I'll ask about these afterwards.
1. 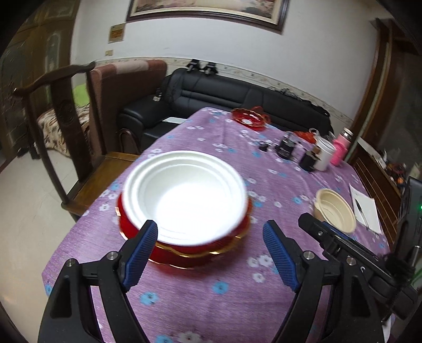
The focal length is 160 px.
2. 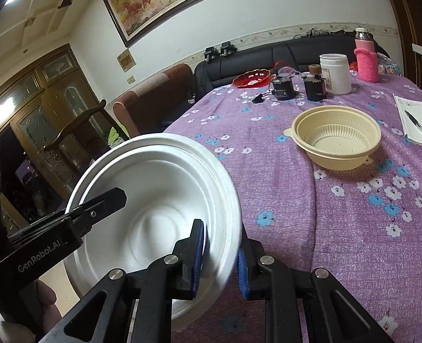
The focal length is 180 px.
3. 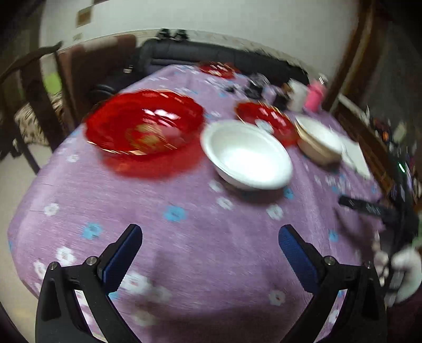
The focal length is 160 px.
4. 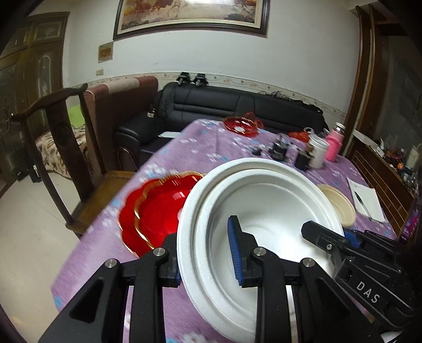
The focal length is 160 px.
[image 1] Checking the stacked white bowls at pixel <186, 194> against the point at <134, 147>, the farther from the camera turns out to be the point at <134, 147>.
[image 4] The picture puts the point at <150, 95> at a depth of 158.2 centimeters.
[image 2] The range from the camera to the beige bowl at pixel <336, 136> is 26.6 centimeters.
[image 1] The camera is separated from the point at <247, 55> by 132.5 centimeters.
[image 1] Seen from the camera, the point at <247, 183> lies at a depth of 38.7 centimeters.
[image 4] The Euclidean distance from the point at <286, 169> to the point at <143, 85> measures 172.5 centimeters.
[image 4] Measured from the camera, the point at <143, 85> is 140.7 centimeters away.
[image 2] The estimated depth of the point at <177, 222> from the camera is 15.2 centimeters.
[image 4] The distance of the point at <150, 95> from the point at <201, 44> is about 81.5 centimeters.
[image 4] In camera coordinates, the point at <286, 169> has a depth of 13.7 centimeters.
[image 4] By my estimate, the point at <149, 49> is 147.4 centimeters from the camera.
